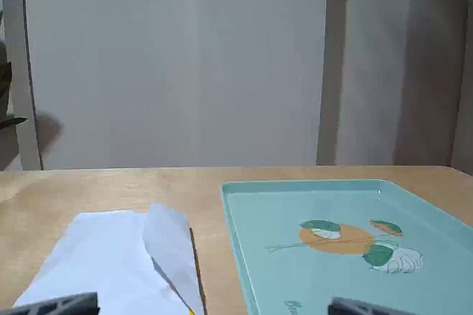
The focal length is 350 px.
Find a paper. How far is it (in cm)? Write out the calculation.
Pixel: (133, 257)
Endpoints: (20, 296), (195, 266)
Apparent span = √((195 − 20)² + (296 − 266)²) = 178 px
True span ≈ 12.1 cm
Distance = focal length × true span ÷ apparent span = 350 × 12.1 ÷ 178 = 23.8 cm
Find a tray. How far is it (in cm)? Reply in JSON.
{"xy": [312, 242], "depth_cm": 32.9}
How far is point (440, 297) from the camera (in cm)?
24.3
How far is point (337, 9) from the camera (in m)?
1.510
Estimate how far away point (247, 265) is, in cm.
29.4
